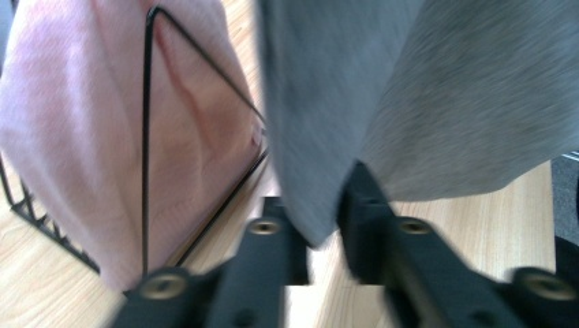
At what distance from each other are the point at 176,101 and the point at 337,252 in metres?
0.169

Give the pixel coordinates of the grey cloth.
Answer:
[411, 103]

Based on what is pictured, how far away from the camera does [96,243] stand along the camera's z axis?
0.169m

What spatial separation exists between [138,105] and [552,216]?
1.145ft

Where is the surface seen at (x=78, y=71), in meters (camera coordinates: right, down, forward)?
(-0.083, -0.036, 0.116)

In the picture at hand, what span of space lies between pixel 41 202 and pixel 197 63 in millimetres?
106

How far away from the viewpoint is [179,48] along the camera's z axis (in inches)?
6.19

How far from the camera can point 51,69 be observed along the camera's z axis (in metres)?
0.112

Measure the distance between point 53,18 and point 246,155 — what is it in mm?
182

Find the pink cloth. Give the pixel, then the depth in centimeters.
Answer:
[70, 123], 12.3 centimeters

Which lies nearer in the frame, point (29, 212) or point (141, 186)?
point (141, 186)

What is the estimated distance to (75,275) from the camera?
0.753 feet

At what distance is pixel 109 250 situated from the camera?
17.8 cm

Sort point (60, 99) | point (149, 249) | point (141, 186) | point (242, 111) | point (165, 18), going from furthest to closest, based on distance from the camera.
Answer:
point (242, 111) → point (149, 249) → point (141, 186) → point (165, 18) → point (60, 99)

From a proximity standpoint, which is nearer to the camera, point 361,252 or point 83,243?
point 361,252

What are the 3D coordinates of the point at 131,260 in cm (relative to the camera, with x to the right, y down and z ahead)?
(-10.4, 6.3, 19.4)

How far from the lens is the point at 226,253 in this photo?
9.59 inches

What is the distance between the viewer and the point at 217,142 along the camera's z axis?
8.99 inches

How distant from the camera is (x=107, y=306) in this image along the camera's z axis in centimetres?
21.8
